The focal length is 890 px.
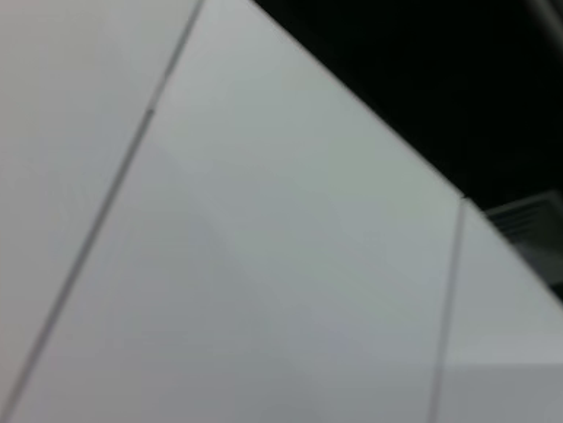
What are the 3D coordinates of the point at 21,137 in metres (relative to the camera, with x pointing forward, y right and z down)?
(0.657, -0.188, -0.054)

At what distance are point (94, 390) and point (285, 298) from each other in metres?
0.23

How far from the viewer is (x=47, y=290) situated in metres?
0.63

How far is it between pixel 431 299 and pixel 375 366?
0.14 m

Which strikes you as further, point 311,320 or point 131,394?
point 311,320

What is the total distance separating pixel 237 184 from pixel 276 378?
0.585ft

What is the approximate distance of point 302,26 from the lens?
3244 millimetres

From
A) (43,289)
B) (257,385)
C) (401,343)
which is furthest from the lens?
(401,343)

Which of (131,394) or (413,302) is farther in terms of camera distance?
(413,302)

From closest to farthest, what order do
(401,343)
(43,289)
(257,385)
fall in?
1. (43,289)
2. (257,385)
3. (401,343)

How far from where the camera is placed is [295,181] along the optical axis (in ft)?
2.85

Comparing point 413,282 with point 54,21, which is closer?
point 54,21

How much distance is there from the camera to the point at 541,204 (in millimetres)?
3136

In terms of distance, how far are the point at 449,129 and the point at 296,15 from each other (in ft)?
2.46

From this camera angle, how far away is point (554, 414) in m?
1.07

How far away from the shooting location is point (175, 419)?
66.6 cm

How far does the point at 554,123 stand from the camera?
3.26 m

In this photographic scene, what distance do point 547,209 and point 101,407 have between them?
2.74 metres

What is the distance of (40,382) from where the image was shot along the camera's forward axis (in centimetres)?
60.2

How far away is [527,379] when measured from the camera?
1048mm

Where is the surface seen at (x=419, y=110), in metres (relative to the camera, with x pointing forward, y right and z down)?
(3.428, 0.535, -0.394)

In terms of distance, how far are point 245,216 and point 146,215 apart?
0.371 ft

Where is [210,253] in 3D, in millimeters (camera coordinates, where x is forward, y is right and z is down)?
(756, -60, 35)
